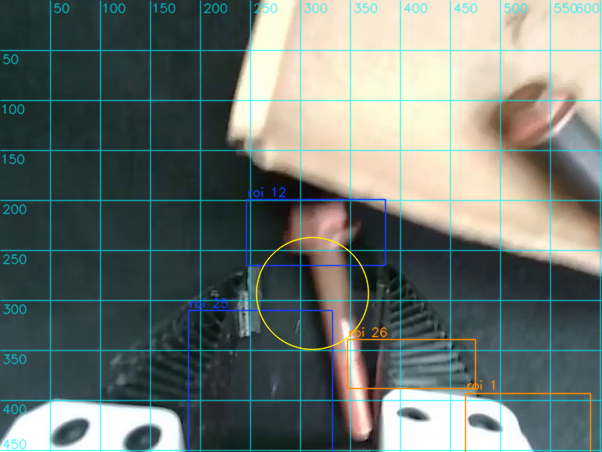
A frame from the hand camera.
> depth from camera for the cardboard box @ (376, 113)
About 11.9 centimeters.
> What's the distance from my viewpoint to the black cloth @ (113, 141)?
About 12.5 centimeters.
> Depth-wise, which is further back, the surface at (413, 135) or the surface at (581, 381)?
The surface at (581, 381).
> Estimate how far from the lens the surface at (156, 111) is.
About 12.4 centimeters.
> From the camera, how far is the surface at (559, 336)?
About 13.9 centimeters.
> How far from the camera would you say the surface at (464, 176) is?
About 12.1 centimeters.
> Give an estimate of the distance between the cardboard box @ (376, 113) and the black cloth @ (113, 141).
About 7.6 centimeters.
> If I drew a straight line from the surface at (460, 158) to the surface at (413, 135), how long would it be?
About 1.5 centimeters.
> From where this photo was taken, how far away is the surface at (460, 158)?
About 12.1 centimeters.
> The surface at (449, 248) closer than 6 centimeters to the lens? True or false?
False.
